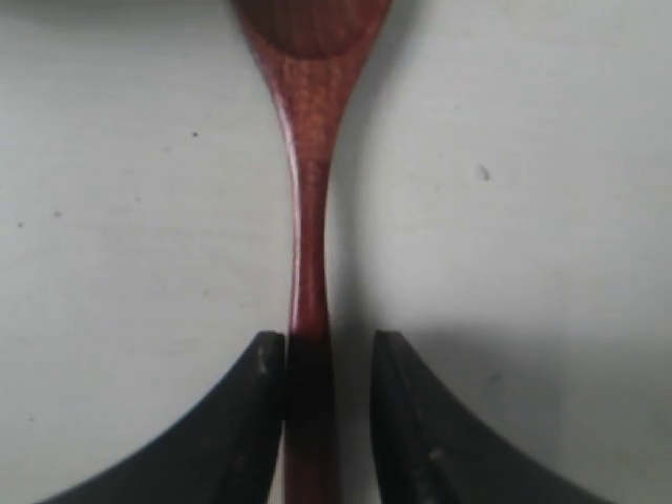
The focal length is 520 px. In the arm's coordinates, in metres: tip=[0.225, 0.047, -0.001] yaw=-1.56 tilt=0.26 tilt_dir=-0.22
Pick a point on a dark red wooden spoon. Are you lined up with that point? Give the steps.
Dark red wooden spoon: pixel (311, 44)
Spot straight below the gripper: (332, 367)
Offset right in the picture ≈ -0.005 m
Offset up in the picture ≈ 0.072 m
Picture right, in the arm's axes = (cos(yaw), sin(yaw)) = (cos(-1.56), sin(-1.56)) = (0.011, -1.000)
Picture up, in the arm's axes = (-sin(yaw), cos(yaw)) = (1.000, 0.011)
Move = offset right × picture right + offset up × picture up = -0.005 × (0.011, -1.000) + 0.072 × (1.000, 0.011) = (0.072, 0.006) m
New position = tip + move = (0.225, 0.047) + (0.072, 0.006) = (0.297, 0.053) m
Distance to move = √(0.072² + 0.006²) = 0.072 m
Lined up (within 0.02 m)? 0.072 ≥ 0.02, so no
